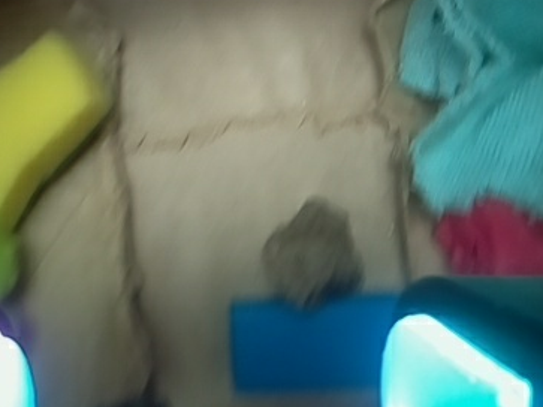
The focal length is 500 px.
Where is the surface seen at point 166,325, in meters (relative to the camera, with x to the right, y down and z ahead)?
(-0.037, 0.044, 0.179)

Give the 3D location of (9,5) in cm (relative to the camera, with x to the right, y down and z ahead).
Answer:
(-9.8, -7.4, 16.7)

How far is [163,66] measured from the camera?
181mm

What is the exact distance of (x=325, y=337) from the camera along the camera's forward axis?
180mm

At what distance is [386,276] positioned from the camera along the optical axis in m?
0.192

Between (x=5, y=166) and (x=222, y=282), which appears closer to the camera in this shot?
(x=5, y=166)

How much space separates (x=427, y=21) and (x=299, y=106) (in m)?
0.052

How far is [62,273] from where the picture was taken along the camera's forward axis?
0.567 feet

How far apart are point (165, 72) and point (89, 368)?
0.367ft

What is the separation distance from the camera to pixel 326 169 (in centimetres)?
19.1

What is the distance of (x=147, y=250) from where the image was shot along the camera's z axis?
180 mm

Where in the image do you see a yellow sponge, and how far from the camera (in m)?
(17, 123), 0.142 m

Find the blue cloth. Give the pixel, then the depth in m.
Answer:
(515,63), 0.159 m

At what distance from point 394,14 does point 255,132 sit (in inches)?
2.55

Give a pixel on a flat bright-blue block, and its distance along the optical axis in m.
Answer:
(311, 343), 0.180 m

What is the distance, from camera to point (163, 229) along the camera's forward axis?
18.1cm

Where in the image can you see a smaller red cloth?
(533, 229)

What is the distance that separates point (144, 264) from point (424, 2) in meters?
0.134

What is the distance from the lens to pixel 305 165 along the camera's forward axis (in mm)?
189
